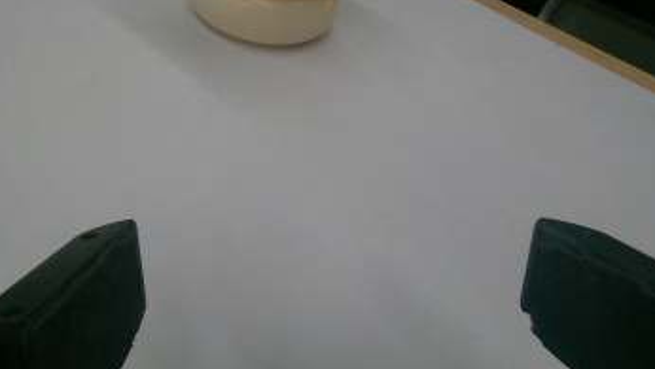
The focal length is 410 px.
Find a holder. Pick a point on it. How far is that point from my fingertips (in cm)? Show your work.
Where the fingertips would meet: at (327, 231), depth ≈ 11.2 cm
Holder: at (265, 10), depth ≈ 24.2 cm
Forward = object depth − fingertip depth = 24.2 − 11.2 = 13.0 cm
Right of the fingertips ≈ -2.6 cm
Down from the fingertips ≈ -12.3 cm
Distance = √(forward² + right² + down²) = √(13.0² + (-2.6)² + (-12.3)²) = 18.1 cm
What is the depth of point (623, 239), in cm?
21.4
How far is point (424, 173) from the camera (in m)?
0.218
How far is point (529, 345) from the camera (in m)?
0.163
